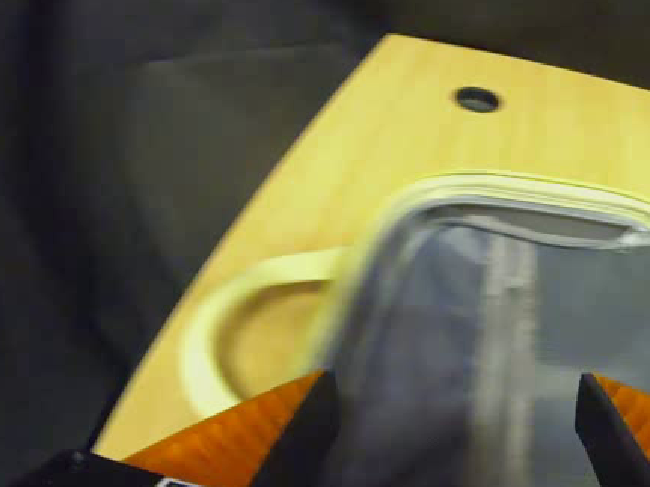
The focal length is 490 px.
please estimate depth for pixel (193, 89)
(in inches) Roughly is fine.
It's 25in away.
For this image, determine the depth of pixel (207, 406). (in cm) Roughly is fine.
The camera is 25cm from pixel (207, 406).
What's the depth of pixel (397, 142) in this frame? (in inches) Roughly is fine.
Roughly 17in.
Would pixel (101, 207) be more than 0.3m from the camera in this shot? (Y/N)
Y.
